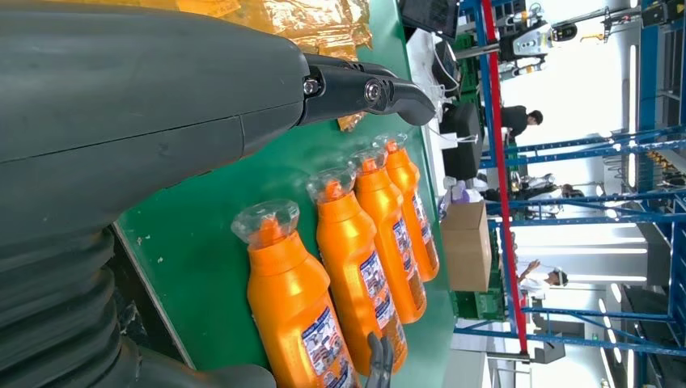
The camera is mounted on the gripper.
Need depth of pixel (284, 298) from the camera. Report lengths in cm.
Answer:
Approximately 30.5 centimetres
